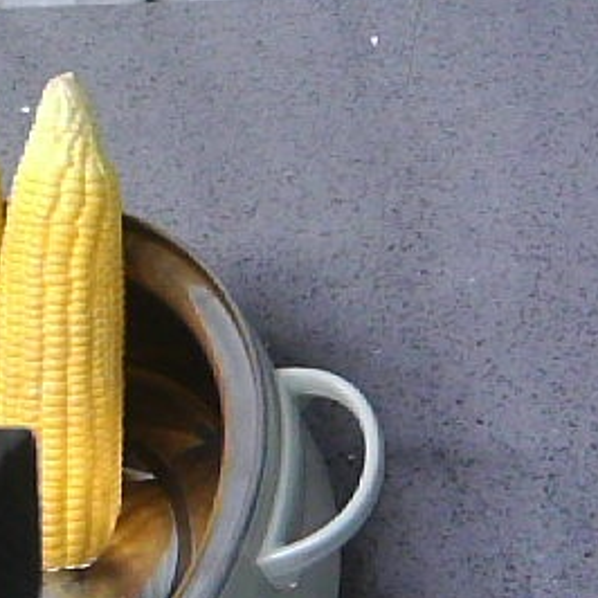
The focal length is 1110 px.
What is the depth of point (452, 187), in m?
0.601
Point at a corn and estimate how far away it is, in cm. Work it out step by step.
Pixel: (55, 381)
Opposite edges: (56, 77), (56, 567)
Size in the image = 567 - 77 = 490 px
Real size ≈ 17.7 cm
Depth = focal length · real size / size in the image = 1110 · 17.7 / 490 = 40.1 cm
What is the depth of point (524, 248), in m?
0.566
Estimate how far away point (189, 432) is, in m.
0.463
